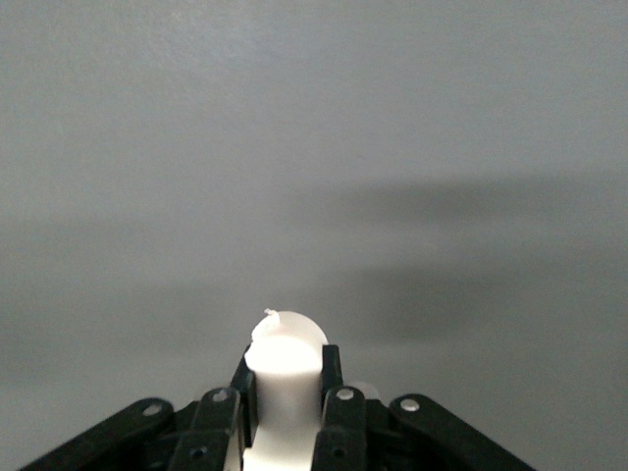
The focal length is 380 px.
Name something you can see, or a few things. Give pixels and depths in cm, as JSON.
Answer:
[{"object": "small off-white bun", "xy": [287, 339], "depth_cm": 14.6}]

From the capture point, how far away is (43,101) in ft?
0.88

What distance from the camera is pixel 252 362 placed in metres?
0.14

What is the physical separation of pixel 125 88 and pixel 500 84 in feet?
0.84

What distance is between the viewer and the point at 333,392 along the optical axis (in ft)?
0.39

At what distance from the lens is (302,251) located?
298mm

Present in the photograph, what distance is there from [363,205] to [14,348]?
33.6cm

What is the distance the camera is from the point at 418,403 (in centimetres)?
11.0

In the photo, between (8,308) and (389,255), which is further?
(8,308)

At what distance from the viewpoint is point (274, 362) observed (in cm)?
14.2

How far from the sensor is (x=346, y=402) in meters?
0.11

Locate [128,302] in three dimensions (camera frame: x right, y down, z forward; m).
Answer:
(-0.160, 0.053, 0.319)

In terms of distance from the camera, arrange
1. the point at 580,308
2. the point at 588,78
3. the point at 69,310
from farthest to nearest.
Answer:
the point at 69,310
the point at 580,308
the point at 588,78

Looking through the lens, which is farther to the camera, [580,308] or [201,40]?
[580,308]

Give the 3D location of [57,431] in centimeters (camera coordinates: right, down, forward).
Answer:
(-25.5, 18.8, 37.0)

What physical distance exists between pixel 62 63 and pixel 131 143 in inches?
2.65

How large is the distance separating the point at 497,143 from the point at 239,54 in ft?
0.61

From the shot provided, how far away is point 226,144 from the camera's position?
0.27 metres
